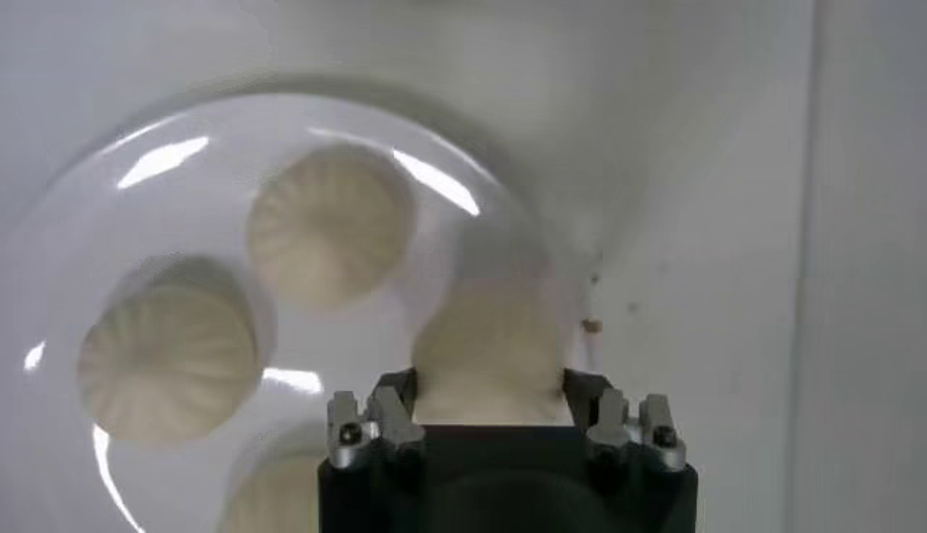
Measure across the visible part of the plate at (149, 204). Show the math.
Physical size ~ 20.0 cm
Edges: (163, 118), (308, 447)
Size in the image = sqrt((308 - 163)**2 + (447 - 118)**2) = 360 px
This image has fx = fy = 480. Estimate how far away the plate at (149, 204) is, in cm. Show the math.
Distance = focal length * physical size / size in the image = 480 * 20.0 / 360 = 26.7 cm
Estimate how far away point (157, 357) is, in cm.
23.6
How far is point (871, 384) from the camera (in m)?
0.34
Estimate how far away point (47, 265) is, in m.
0.24
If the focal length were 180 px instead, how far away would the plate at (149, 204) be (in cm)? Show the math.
Distance = focal length * physical size / size in the image = 180 * 20.0 / 360 = 10.0 cm
